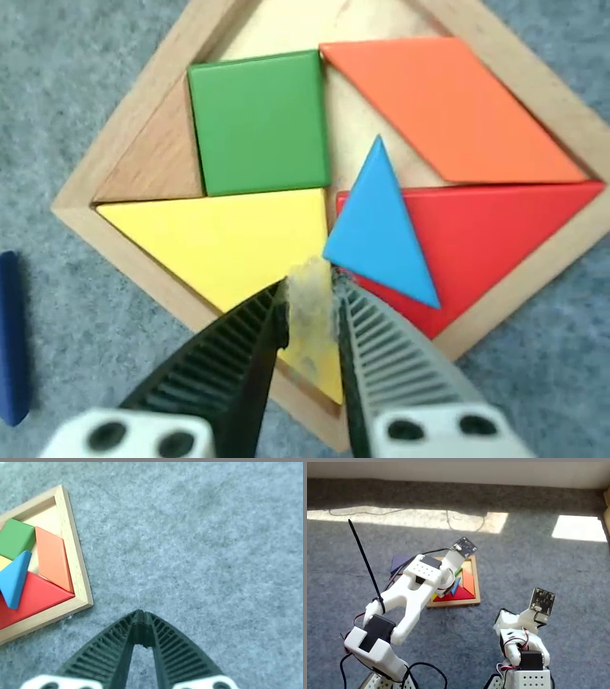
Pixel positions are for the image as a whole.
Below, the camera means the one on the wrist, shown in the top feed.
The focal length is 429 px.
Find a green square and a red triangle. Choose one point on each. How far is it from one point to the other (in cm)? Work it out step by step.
Green square: pixel (258, 125), depth ≈ 11.6 cm
Red triangle: pixel (495, 234), depth ≈ 11.6 cm
Gap in the image plane ≈ 7.0 cm
Depth gap = 11.6 − 11.6 = 0.0 cm
Straight-line distance = √(gap in the image plane² + depth gap²) = √(7.0² + 0.0²) = 7.0 cm
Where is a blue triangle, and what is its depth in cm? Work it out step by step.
Location: (381, 224)
Opposite edges: (324, 251), (411, 221)
Size in pixels = √((411 − 324)² + (251 − 221)²) = 92 px
Real size ≈ 2.4 cm
Distance = focal length × real size ÷ size in pixels = 429 × 2.4 ÷ 92 = 11.2 cm
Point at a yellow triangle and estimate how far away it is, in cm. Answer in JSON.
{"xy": [220, 239], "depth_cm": 12.7}
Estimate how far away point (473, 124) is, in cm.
11.0
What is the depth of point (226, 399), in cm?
8.5
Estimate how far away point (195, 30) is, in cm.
11.4
